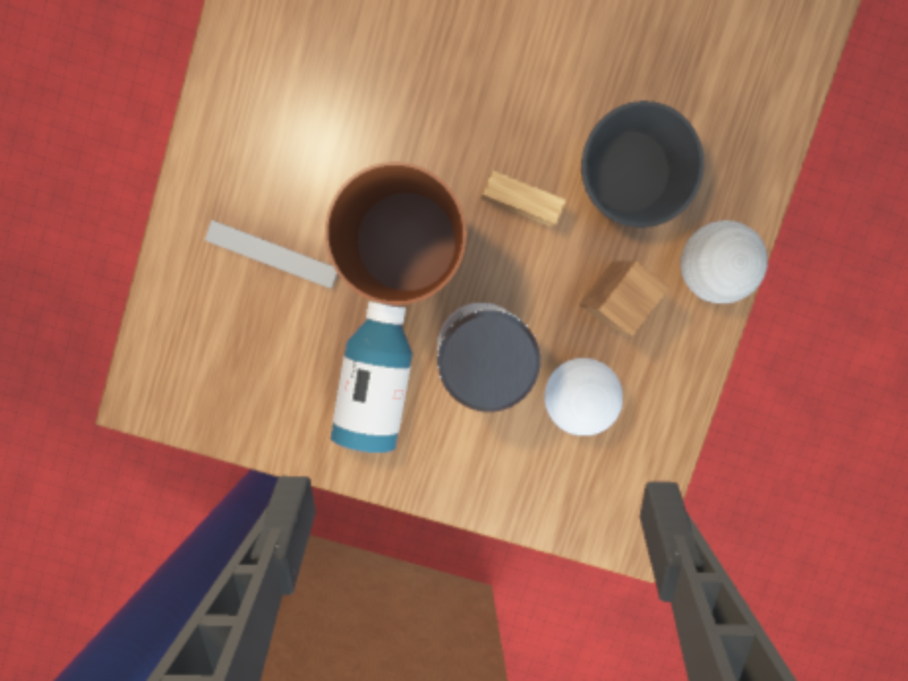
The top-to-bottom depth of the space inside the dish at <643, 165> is 3.9 cm.
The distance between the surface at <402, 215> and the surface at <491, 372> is 17.1 cm.
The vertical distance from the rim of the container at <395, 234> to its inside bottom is 14.8 cm.
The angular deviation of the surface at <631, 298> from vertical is 90°.
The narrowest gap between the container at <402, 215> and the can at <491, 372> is 2.6 cm.
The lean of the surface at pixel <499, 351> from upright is 90°.
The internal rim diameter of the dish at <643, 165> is 9.1 cm.
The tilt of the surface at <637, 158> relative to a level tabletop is 0°.
